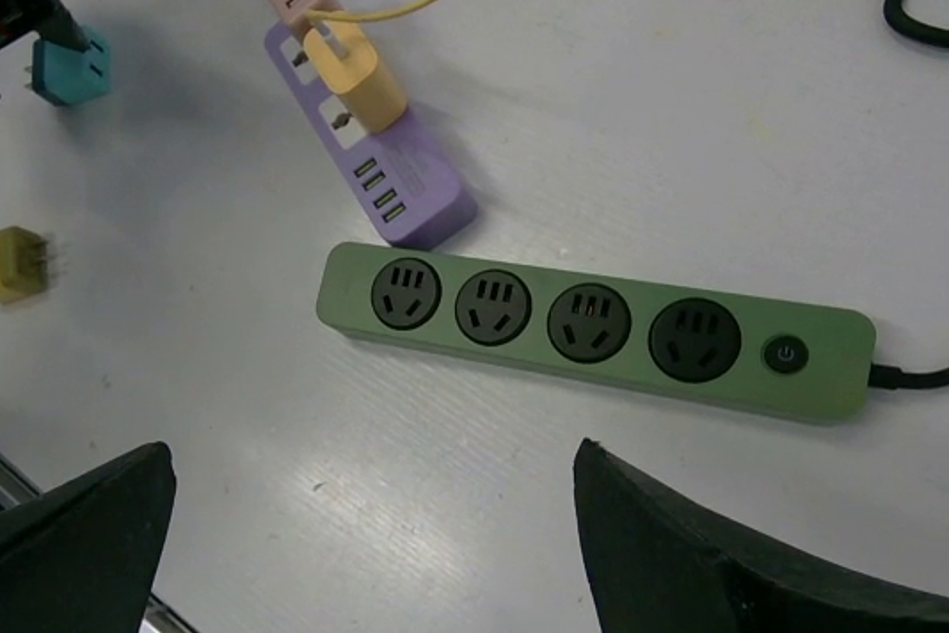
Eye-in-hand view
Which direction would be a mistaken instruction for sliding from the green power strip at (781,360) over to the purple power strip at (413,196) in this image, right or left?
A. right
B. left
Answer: A. right
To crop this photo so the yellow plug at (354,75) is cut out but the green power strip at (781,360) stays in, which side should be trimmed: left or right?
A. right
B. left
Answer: B. left
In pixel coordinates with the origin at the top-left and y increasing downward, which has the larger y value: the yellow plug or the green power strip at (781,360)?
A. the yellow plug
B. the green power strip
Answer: B. the green power strip
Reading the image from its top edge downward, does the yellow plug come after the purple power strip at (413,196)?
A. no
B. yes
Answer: A. no
